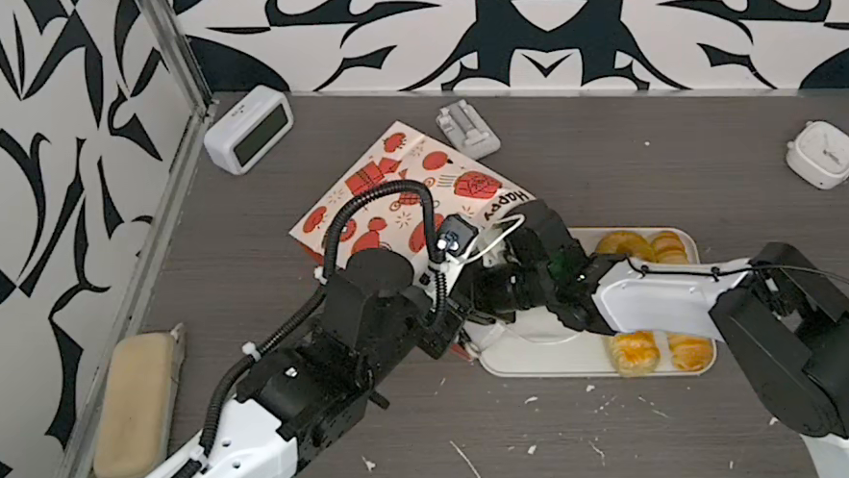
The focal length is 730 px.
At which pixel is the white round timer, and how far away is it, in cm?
(827, 156), 110.9 cm
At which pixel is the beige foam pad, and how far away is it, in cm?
(137, 412), 84.6 cm
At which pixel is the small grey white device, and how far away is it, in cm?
(461, 122), 116.9 cm
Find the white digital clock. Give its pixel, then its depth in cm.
(242, 138), 107.9 cm
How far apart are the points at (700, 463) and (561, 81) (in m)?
0.654
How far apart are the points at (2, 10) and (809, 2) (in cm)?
108.8
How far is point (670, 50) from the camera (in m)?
1.215
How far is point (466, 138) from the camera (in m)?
1.150
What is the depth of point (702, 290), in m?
0.610
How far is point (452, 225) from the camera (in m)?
0.671
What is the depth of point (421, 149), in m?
0.954
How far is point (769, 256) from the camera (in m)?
0.591
